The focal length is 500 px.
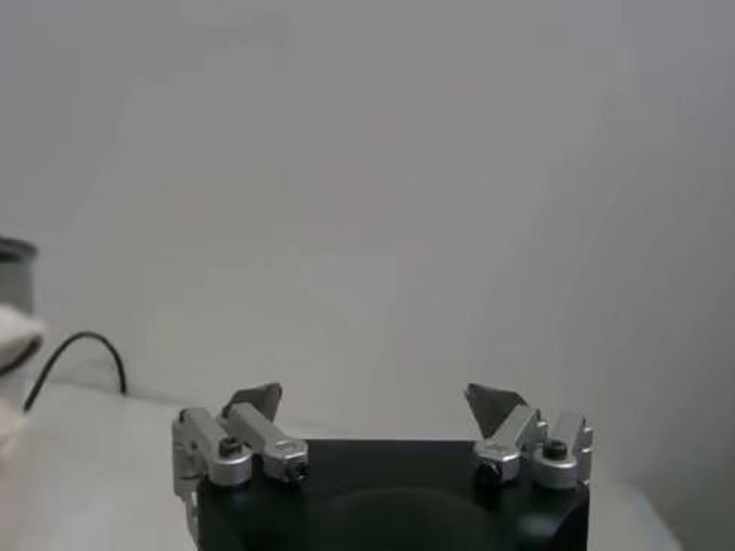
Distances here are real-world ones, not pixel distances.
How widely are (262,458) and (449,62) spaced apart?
49.7 centimetres

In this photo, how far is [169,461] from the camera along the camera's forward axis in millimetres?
493

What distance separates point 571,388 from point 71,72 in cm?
71.8

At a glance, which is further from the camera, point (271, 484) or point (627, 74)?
point (627, 74)

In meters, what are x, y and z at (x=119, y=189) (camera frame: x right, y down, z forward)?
(-0.317, -0.109, 0.622)

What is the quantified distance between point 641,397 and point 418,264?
11.49 inches

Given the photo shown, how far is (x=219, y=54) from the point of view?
0.575m

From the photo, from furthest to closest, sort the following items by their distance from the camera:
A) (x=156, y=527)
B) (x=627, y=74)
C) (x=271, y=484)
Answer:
(x=627, y=74) > (x=156, y=527) > (x=271, y=484)

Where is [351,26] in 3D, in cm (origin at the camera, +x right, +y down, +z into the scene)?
(-1.9, -27.4, 54.7)

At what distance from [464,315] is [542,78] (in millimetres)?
266

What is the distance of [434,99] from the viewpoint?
545mm

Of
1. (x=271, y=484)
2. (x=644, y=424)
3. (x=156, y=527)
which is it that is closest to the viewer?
(x=271, y=484)

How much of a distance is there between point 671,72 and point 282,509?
570mm

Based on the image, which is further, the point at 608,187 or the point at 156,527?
the point at 608,187

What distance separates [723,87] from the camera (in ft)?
1.661

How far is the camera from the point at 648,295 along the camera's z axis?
21.50 inches

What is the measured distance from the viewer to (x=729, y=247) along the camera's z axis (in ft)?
1.736

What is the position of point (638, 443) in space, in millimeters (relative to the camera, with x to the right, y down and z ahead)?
(310, 193, 572)

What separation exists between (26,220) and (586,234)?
70.7 cm

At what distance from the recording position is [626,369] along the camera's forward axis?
1.839 ft

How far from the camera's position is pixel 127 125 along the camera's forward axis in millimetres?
607

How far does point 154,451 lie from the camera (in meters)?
0.510
